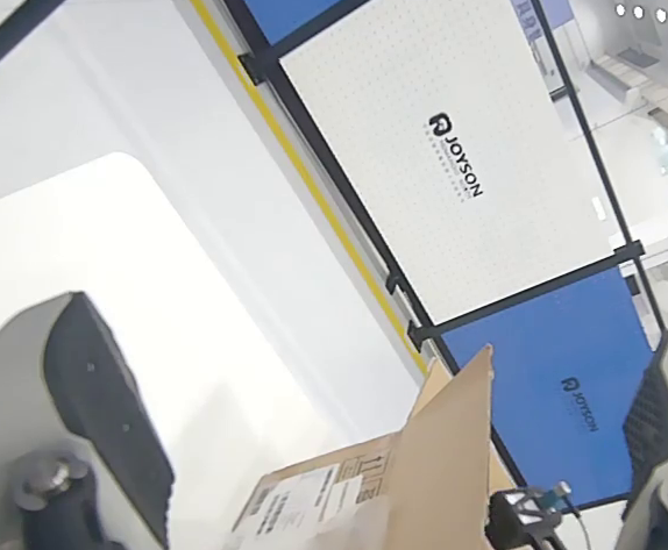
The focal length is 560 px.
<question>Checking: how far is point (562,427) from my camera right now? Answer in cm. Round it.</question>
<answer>308 centimeters</answer>
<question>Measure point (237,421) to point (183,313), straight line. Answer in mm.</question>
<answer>120 millimeters</answer>
